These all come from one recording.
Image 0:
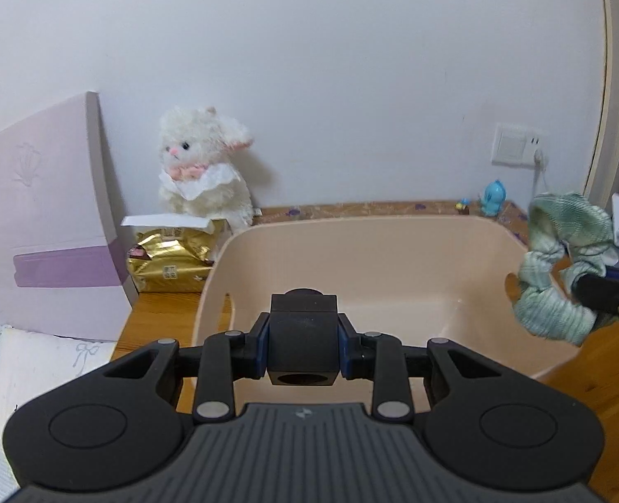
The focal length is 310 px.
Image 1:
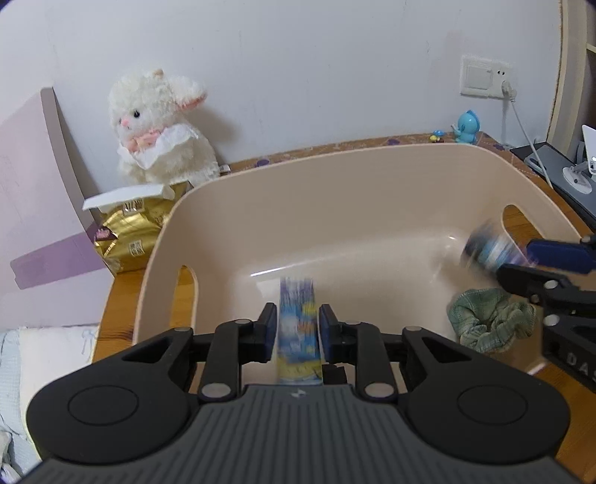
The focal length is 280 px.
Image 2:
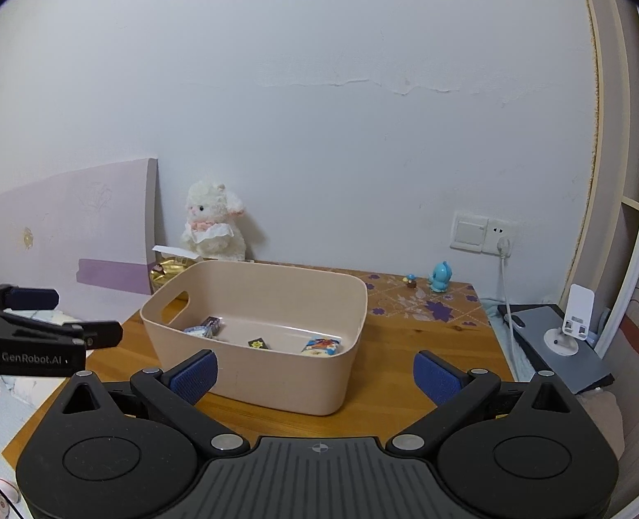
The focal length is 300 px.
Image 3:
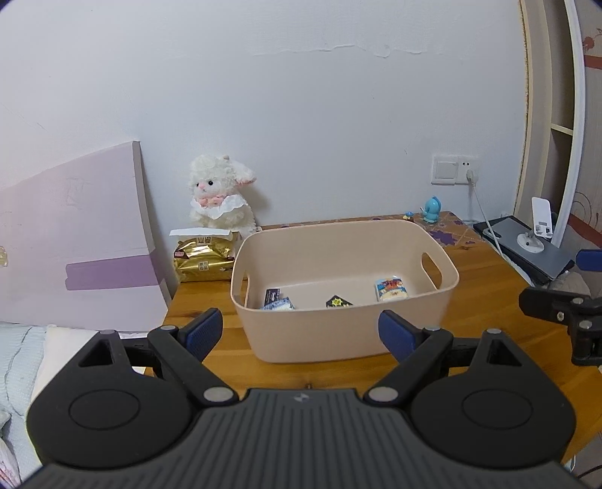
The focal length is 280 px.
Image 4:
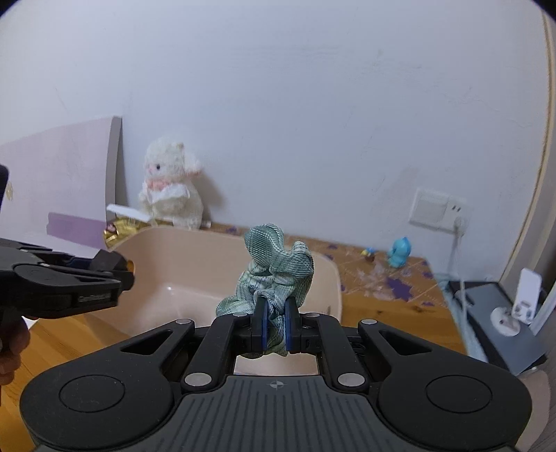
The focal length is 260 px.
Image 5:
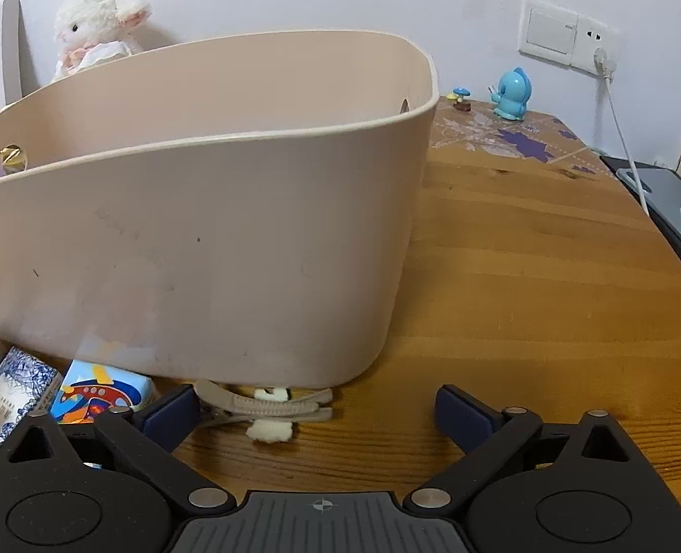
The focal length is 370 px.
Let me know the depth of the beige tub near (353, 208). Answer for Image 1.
263mm.

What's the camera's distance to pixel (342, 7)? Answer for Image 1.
327mm.

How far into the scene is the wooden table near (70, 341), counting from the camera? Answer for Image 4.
286mm.

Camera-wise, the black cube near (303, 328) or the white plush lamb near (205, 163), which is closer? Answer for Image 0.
The black cube.

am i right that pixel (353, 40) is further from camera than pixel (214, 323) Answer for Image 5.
Yes.

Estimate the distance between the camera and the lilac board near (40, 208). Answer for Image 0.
454mm.

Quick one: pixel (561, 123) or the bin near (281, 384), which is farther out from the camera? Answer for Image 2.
Pixel (561, 123).

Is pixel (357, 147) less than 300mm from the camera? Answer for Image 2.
No.

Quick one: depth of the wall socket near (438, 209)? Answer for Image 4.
544mm.

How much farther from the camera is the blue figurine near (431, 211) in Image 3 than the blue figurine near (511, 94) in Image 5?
294mm.

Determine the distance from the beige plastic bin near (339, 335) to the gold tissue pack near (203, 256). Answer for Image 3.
338mm.

